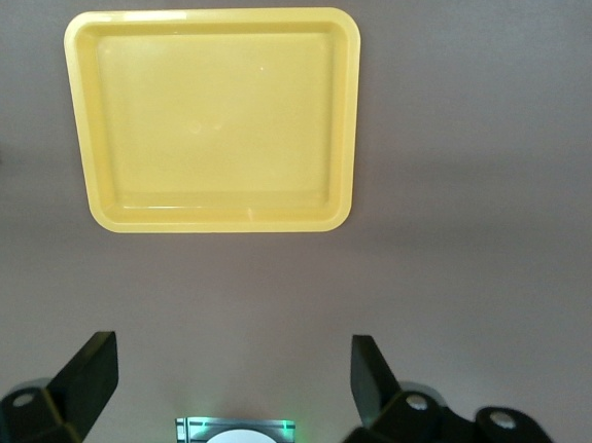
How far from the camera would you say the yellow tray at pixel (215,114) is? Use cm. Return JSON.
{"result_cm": 49.6}
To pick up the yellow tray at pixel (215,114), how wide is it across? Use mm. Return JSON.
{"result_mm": 334}
